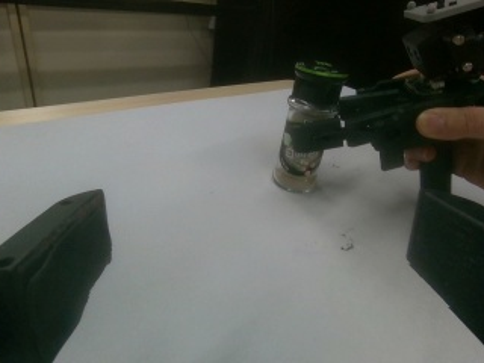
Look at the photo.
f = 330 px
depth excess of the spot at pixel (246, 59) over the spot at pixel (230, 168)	125 cm
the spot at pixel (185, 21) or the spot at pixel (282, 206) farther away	The spot at pixel (185, 21)
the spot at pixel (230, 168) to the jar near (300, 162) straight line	7 cm
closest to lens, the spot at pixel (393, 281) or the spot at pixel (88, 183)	The spot at pixel (393, 281)
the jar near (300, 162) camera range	28 cm
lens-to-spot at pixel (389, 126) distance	24 cm
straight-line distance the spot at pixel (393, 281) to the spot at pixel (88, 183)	24 cm
